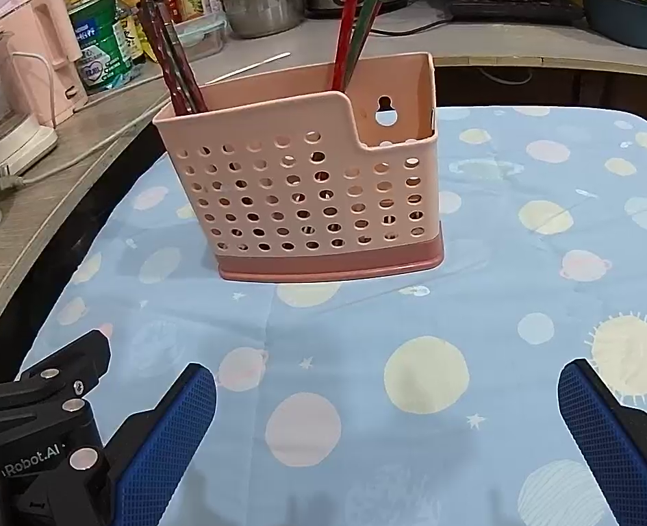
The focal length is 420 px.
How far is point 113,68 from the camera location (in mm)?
748

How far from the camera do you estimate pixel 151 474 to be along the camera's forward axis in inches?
3.08

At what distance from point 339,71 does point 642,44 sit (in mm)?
693

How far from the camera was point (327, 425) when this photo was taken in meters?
0.24

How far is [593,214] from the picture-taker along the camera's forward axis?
311 mm

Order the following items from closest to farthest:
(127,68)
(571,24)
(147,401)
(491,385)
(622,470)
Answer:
(622,470) < (491,385) < (147,401) < (571,24) < (127,68)

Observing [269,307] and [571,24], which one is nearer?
[269,307]

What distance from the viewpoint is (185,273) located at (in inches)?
14.52

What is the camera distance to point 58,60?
576 mm

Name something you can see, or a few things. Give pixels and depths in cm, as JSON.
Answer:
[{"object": "blue planet-print tablecloth", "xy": [522, 337], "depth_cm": 25.0}, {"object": "pink perforated utensil holder", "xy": [310, 194], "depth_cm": 27.7}]

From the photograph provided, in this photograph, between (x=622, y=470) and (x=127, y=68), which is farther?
(x=127, y=68)

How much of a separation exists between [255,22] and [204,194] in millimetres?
684

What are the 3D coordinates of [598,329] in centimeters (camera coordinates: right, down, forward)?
(18.0, 4.6, 23.7)

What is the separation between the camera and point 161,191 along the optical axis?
0.49 meters

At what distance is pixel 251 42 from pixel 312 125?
696 mm

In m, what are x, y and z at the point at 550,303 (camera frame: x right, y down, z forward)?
(0.155, 0.029, 0.262)

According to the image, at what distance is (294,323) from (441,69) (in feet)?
1.75

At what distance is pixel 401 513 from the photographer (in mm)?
195
